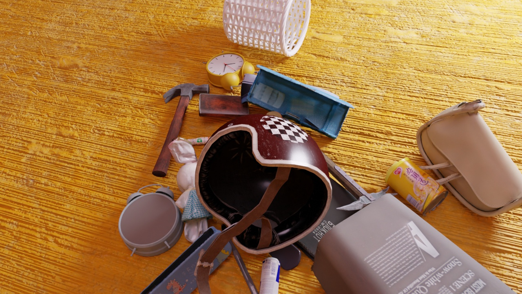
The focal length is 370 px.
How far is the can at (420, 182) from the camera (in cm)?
74.2
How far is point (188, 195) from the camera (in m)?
0.714
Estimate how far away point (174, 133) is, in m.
0.901
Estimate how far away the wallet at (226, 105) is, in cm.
93.7
